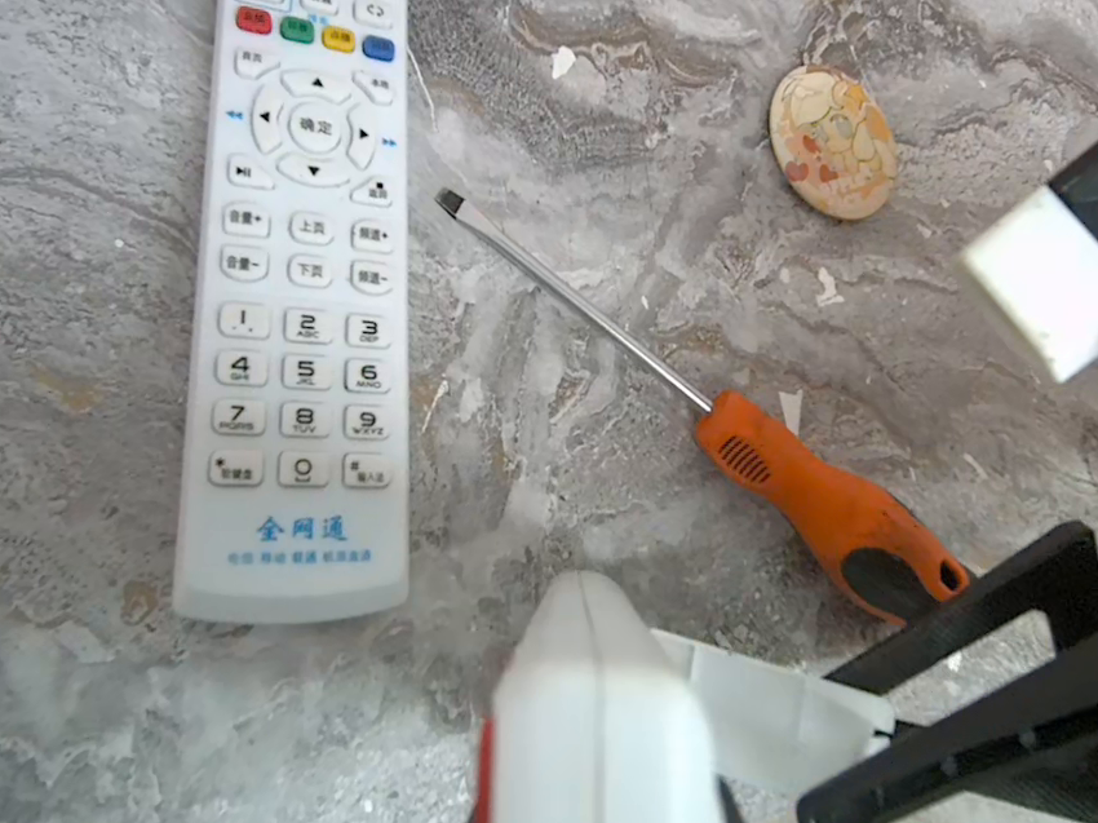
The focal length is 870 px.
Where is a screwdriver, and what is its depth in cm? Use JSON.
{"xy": [867, 538], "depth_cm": 25.5}
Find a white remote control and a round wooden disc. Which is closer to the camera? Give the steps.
White remote control: at (290, 544), depth ≈ 18.9 cm
Round wooden disc: at (832, 140), depth ≈ 32.1 cm
Depths: 18.9 < 32.1
Answer: white remote control
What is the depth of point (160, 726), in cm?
18.9
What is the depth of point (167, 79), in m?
0.226
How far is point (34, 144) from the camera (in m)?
0.208
